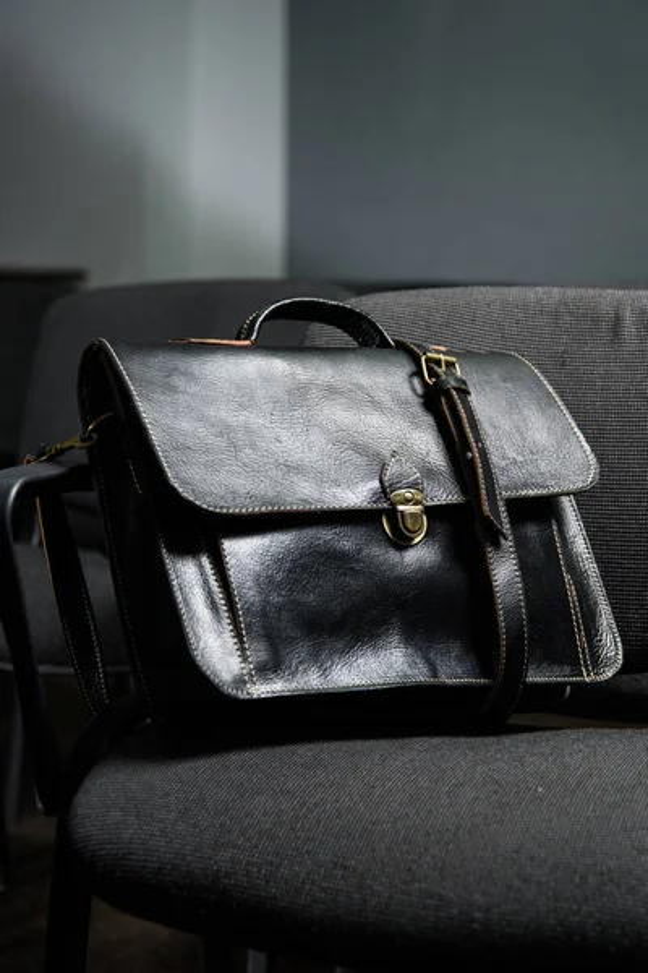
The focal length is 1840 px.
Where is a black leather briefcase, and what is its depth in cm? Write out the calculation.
Position in the image: (342, 522)
Edges: (89, 459), (600, 586)
Span in pixels = √((600 - 89)² + (586 - 459)²) = 527 px
Actual span ≈ 38.6 cm
Distance from the camera = focal length × actual span / span in pixels = 1840 × 38.6 / 527 = 134.8 cm
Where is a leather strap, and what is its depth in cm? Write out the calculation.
Position in the image: (488, 532)
Edges: (423, 347), (514, 707)
Span in pixels = √((514 - 423)² + (707 - 347)²) = 371 px
Actual span ≈ 27.7 cm
Distance from the camera = focal length × actual span / span in pixels = 1840 × 27.7 / 371 = 137.4 cm
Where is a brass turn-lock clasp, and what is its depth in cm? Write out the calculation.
Position in the image: (405, 518)
Edges: (405, 545), (407, 490)
Span in pixels = √((407 - 405)² + (545 - 490)²) = 55 px
Actual span ≈ 4.0 cm
Distance from the camera = focal length × actual span / span in pixels = 1840 × 4.0 / 55 = 133.8 cm
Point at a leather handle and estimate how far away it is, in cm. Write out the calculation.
Position in the image: (319, 317)
Edges: (251, 315), (387, 334)
Span in pixels = √((387 - 251)² + (334 - 315)²) = 137 px
Actual span ≈ 11.3 cm
Distance from the camera = focal length × actual span / span in pixels = 1840 × 11.3 / 137 = 151.8 cm
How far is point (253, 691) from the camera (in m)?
1.272
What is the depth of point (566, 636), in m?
1.414
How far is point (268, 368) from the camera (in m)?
1.384
